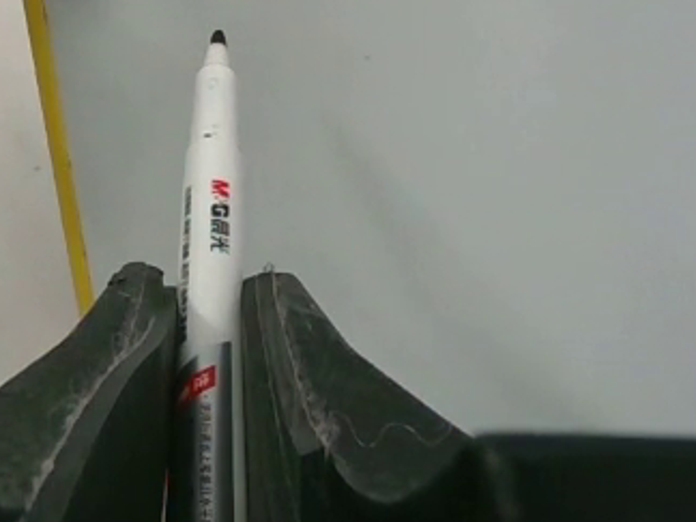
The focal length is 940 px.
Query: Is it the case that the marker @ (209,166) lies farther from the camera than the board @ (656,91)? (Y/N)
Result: N
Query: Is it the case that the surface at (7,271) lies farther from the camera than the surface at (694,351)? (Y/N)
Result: Y
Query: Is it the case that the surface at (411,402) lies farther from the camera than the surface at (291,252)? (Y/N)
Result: N
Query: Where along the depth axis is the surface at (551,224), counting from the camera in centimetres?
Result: 23.4 centimetres
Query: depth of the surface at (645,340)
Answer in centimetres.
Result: 25.0 centimetres
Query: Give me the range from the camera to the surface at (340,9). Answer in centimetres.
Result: 21.9 centimetres
